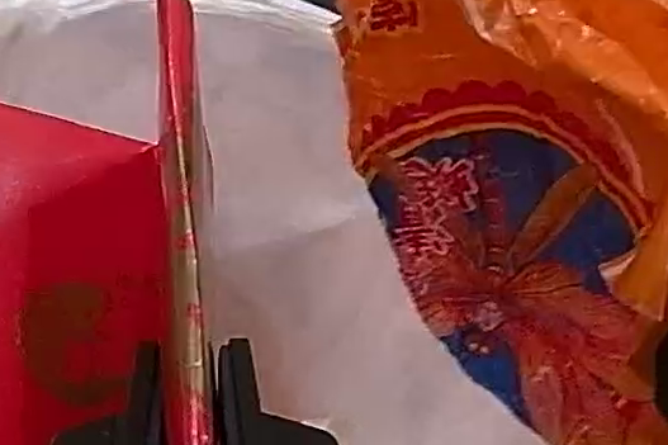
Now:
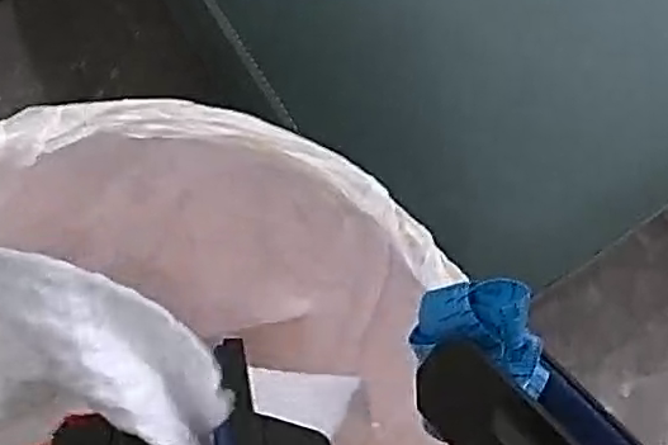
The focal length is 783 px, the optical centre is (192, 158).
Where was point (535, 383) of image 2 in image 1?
moved
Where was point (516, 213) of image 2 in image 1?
hidden
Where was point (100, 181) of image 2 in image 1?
[128, 62]
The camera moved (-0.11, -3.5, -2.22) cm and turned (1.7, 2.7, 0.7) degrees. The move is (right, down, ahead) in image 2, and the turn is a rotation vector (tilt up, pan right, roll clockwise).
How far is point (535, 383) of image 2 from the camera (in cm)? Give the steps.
Same point in image 1: it moved, so can't triangulate
Depth: about 15.3 cm
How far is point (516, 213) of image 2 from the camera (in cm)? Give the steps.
Same point in image 1: hidden, so can't triangulate
Depth: about 46.5 cm
